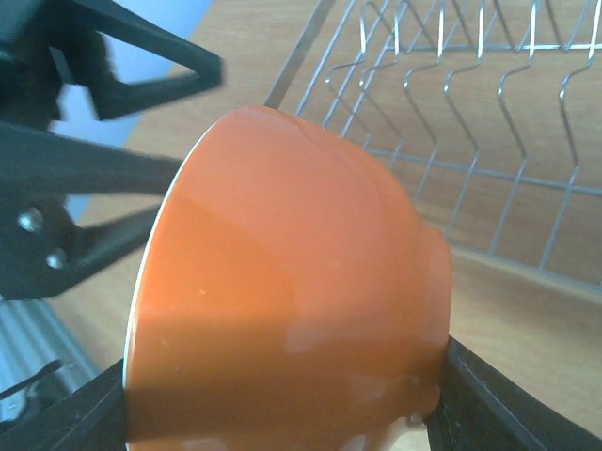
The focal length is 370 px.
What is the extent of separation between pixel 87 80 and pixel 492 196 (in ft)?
0.895

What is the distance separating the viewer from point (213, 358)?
63mm

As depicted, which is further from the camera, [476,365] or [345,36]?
[345,36]

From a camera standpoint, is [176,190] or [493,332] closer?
[176,190]

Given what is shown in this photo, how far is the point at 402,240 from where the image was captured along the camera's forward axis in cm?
8.0

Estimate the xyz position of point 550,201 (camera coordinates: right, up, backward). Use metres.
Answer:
(0.175, 0.015, -0.254)

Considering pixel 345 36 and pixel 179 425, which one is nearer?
pixel 179 425

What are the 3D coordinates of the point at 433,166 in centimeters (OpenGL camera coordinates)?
(11.3, 4.7, -30.8)

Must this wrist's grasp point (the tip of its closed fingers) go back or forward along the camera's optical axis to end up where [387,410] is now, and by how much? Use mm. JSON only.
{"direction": "back", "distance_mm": 22}

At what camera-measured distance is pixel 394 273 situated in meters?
0.075

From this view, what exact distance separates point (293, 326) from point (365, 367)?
17mm

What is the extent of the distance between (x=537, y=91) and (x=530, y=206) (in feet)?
0.324

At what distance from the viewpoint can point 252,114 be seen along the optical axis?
0.089 metres

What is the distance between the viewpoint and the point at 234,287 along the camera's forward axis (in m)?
0.065

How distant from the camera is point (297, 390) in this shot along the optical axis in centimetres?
6.6

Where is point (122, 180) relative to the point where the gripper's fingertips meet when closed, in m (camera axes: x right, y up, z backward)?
(-0.056, 0.047, -0.020)

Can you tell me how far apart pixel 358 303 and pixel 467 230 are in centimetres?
23.5

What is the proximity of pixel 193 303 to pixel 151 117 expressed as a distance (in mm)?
575

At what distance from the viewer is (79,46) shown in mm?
174

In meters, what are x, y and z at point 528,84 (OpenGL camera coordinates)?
(0.184, 0.111, -0.293)

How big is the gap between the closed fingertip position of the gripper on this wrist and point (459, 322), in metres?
0.198

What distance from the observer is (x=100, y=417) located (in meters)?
0.058

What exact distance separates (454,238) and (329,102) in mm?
201

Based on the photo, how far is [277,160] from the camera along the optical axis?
0.079m

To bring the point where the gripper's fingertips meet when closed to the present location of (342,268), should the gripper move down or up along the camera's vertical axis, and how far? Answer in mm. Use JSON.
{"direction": "up", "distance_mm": 25}

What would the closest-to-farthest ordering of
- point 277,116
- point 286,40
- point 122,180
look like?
point 277,116 < point 122,180 < point 286,40

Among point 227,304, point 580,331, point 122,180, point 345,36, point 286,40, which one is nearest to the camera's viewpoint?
point 227,304
